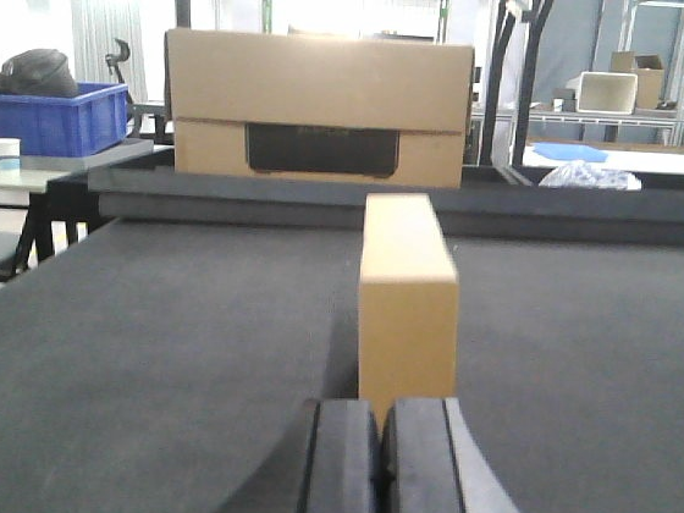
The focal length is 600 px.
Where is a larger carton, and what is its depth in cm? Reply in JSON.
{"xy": [316, 110], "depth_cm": 96.2}
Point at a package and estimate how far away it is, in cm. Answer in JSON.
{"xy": [408, 307], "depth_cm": 32.9}
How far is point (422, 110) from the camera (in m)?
0.969
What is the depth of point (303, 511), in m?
0.087
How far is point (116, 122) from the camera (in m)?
1.898
